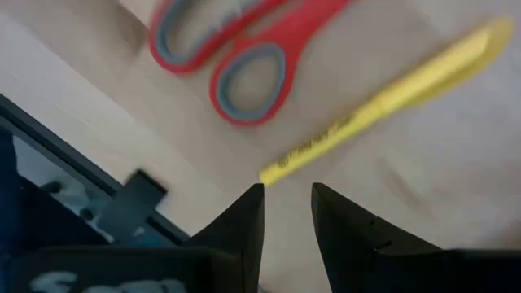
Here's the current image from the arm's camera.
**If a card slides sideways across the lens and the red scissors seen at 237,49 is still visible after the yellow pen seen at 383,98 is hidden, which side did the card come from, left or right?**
right

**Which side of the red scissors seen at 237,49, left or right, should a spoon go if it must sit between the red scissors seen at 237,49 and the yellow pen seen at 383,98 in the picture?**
right

